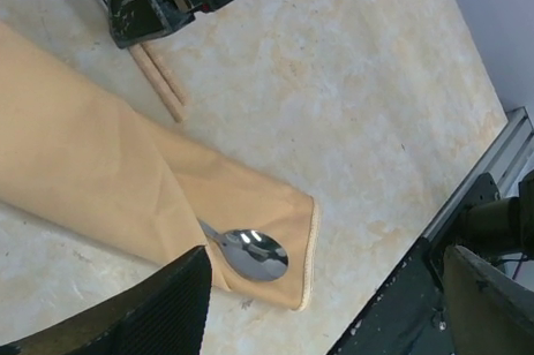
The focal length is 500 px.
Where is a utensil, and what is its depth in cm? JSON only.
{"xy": [253, 251], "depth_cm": 33.2}
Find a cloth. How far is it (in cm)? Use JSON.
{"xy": [29, 134], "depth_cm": 24.9}
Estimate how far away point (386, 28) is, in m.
0.564
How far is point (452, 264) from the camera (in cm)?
13.9
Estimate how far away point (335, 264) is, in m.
0.426
